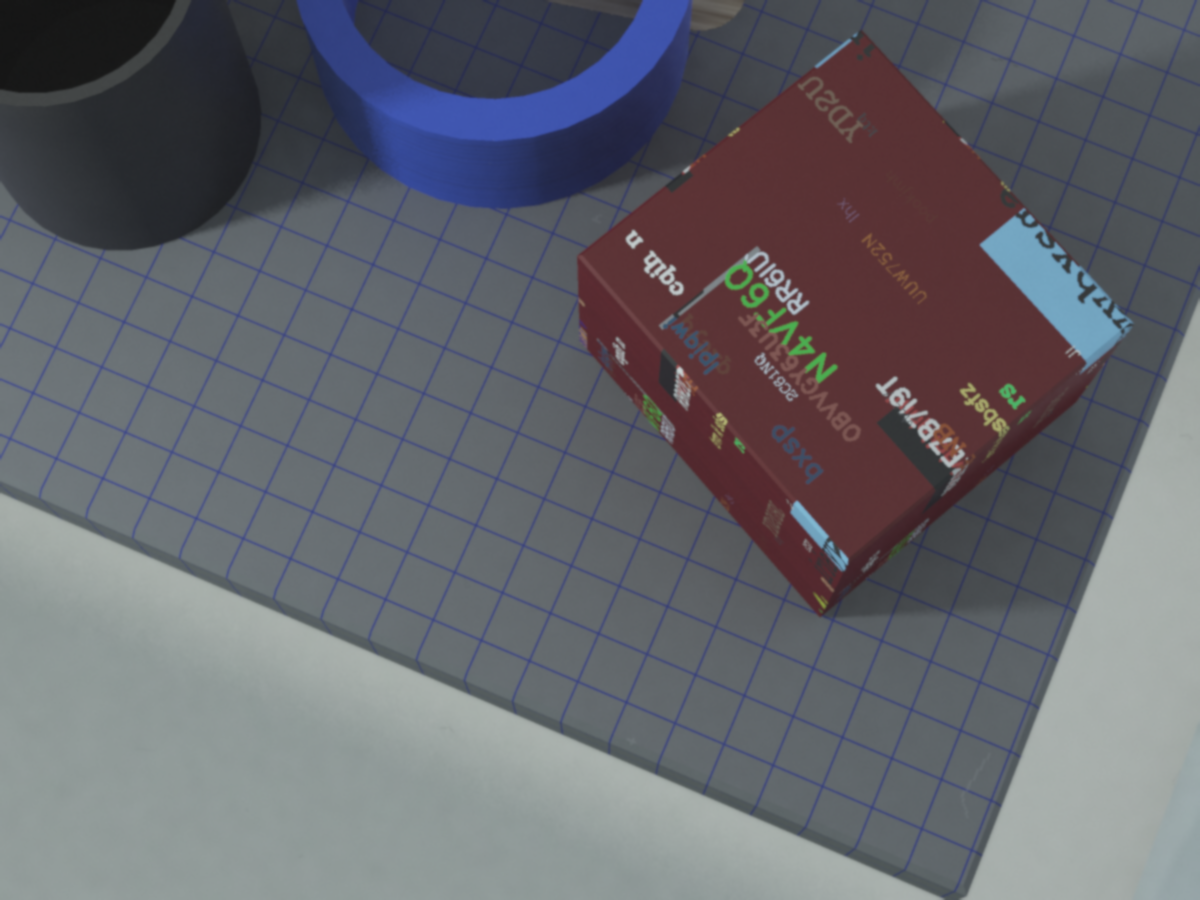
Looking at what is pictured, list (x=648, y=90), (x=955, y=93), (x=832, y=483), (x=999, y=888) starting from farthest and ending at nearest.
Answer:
(x=999, y=888) → (x=955, y=93) → (x=648, y=90) → (x=832, y=483)

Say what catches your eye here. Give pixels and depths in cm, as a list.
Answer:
- box (842,320): 53.9 cm

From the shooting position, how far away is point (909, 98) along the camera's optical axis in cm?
55.1

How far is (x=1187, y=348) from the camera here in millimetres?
1367

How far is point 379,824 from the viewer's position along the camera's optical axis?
1.305 m

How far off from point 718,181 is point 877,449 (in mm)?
70

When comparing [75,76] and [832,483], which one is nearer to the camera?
[832,483]

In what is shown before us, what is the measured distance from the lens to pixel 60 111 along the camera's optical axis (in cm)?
52.5

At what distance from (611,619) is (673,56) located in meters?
0.137

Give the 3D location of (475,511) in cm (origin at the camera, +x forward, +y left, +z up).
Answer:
(60.0, 3.0, -1.5)

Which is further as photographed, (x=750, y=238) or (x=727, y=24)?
(x=727, y=24)

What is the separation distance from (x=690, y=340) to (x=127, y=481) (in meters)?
0.154

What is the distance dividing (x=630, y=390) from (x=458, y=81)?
0.095 metres

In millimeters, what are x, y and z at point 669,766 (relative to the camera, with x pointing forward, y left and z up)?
(587, -17, -76)

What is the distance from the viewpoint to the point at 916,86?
62.6cm

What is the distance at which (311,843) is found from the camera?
130.3cm

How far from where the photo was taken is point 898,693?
1.934 feet

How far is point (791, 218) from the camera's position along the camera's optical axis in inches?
21.44
